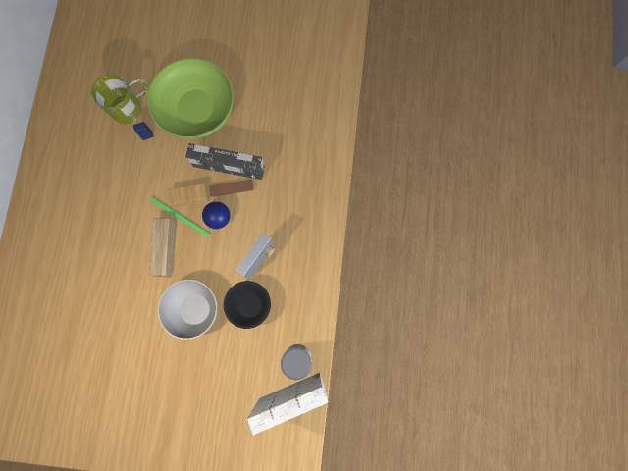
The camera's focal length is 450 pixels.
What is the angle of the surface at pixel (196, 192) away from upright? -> 90 deg
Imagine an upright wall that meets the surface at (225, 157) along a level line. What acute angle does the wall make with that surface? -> 89 deg
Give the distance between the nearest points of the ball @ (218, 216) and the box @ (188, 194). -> 0.016m
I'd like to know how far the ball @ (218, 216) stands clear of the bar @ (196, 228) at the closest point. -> 0.018m
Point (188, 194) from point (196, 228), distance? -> 0.083m
